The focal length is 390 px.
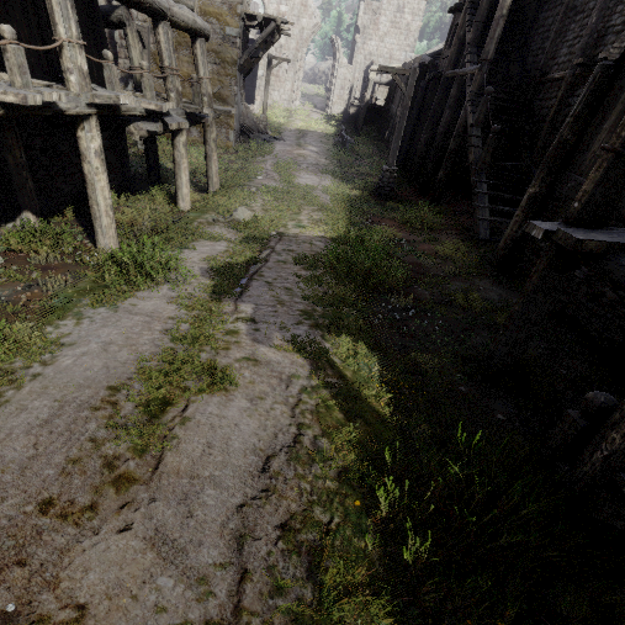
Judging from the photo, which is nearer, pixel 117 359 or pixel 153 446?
pixel 153 446

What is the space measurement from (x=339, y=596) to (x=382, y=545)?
0.68m

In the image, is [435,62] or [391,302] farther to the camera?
[435,62]

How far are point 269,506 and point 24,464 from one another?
2.09 meters

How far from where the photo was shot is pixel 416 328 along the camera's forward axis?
23.5 feet

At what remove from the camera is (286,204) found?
1343 centimetres

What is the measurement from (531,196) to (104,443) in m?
10.2

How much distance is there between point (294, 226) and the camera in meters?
11.5

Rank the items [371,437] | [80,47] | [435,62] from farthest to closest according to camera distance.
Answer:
[435,62]
[80,47]
[371,437]

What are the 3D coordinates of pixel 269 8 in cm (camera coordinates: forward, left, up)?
(3940, 424, 2932)

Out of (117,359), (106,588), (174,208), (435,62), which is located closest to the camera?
(106,588)

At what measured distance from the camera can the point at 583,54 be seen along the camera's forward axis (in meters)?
13.0

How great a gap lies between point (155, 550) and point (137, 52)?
14.7 meters

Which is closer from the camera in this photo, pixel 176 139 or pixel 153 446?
pixel 153 446

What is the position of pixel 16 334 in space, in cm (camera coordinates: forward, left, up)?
(485, 378, -29)

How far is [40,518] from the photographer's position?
2.81 meters

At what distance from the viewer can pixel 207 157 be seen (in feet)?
44.7

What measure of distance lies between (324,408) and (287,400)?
438 millimetres

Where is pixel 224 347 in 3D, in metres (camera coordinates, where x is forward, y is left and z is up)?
(5.33, 1.20, -0.48)

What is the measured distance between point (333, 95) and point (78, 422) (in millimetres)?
46144

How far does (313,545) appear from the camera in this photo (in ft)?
9.90

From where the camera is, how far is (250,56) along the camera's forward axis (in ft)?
69.8

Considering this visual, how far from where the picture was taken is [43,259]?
7338mm
